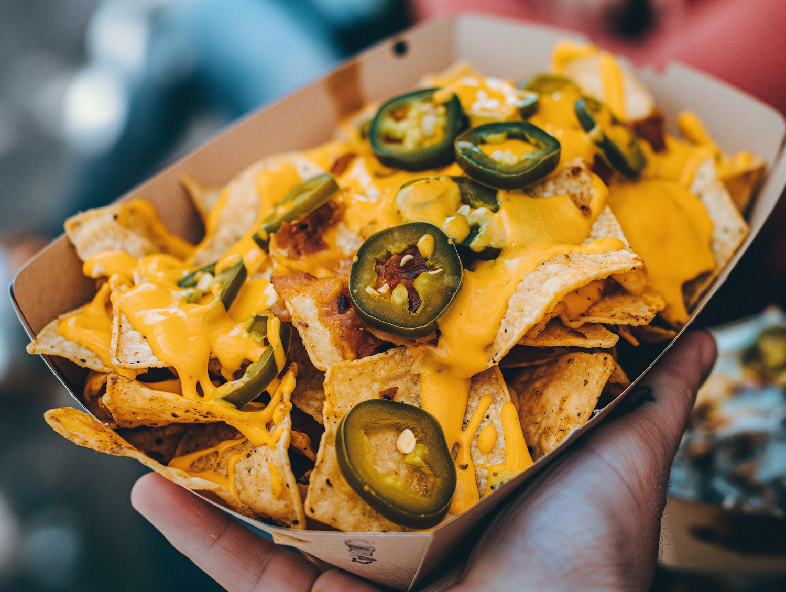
What is the distance between the camera and the tortilla chip at (402, 390)? Measure in cm.
It's roughly 15.6 centimeters from the lens.

the depth at the jalapeño slice at (416, 472)? Measure in cm.
Close to 14.3 centimeters.

Which sits further from the lens, the spot at (765, 429) or the spot at (686, 239)?
It would be the spot at (765, 429).

please estimate depth for the spot at (309, 214)
Measure in cm.
17.6 centimeters from the camera.

how far is it the spot at (487, 147) to the tortilla chip at (402, 390)
Measure in cm.
Somewhere around 6.7 centimeters.

